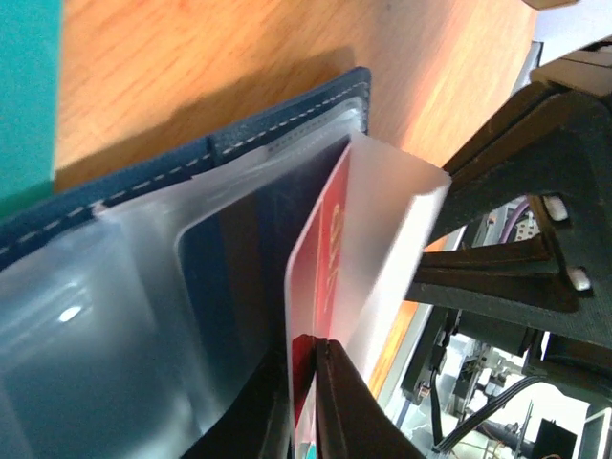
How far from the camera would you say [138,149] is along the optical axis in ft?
0.184

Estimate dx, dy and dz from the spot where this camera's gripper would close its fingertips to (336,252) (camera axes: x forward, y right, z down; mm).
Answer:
(5, 8, -27)

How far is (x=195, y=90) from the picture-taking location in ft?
0.202

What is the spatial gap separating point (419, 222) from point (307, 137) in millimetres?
35

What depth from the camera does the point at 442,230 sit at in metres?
0.108

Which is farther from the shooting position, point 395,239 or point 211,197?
point 395,239

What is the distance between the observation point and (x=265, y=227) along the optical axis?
0.084 metres

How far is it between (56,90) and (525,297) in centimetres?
11.9

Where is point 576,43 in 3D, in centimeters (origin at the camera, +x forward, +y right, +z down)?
(41.3, 30.4, -20.4)

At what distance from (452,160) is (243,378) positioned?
0.088 m

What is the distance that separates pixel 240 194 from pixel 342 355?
0.041 m

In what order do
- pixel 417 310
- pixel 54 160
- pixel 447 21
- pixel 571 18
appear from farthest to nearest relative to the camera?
pixel 571 18
pixel 417 310
pixel 447 21
pixel 54 160

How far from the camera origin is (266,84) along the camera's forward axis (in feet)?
0.246

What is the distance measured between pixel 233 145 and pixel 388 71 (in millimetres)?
73

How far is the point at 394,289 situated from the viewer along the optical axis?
0.354 ft

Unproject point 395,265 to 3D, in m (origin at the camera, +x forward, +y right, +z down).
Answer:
(0.102, 0.025, 0.011)

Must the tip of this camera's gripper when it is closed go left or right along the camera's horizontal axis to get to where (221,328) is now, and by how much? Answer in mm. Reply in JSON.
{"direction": "left", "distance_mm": 18}

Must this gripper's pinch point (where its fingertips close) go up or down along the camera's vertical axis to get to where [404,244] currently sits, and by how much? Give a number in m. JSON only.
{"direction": "up", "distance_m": 0.029}

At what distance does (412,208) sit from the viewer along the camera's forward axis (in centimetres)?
9.1

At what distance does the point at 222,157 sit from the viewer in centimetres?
6.8

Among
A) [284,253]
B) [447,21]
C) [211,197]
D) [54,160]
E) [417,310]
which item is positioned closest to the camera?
[54,160]

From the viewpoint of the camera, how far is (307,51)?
8.3cm

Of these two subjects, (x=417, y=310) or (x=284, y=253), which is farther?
(x=417, y=310)

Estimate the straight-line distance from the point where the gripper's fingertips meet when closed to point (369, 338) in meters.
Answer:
0.027

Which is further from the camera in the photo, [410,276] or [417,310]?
[417,310]

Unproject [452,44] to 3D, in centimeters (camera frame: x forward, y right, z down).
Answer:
(16.5, 6.7, -8.1)

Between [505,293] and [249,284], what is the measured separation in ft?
0.252
